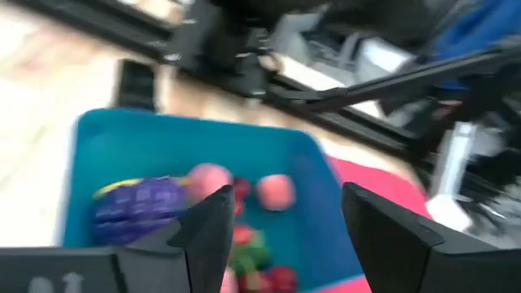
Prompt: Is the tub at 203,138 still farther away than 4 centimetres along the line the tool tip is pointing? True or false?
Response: True

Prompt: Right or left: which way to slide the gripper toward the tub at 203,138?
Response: Left

